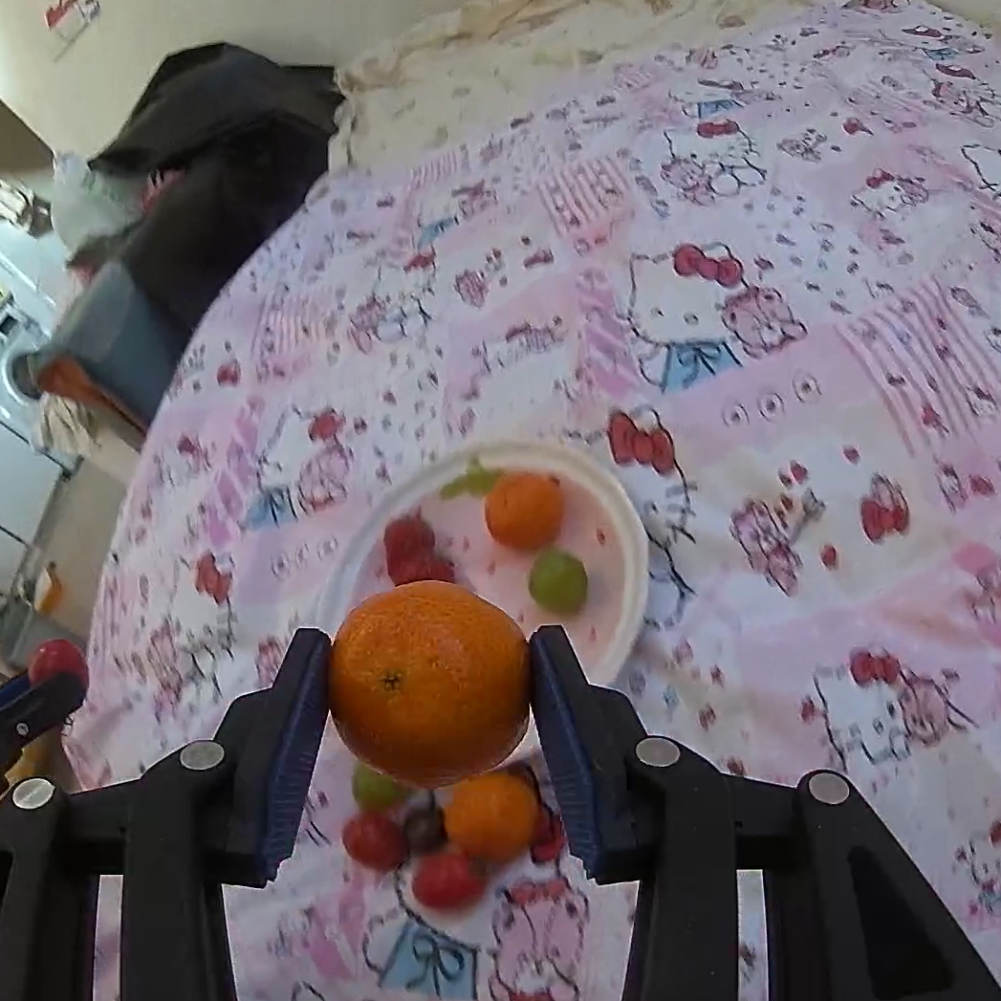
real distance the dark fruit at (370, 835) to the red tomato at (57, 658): 17.3 centimetres
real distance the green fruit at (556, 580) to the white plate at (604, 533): 4.1 centimetres
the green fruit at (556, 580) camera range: 29.0 centimetres
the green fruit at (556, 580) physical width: 3.2 centimetres
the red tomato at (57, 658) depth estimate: 22.0 centimetres
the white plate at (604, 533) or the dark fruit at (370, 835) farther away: the white plate
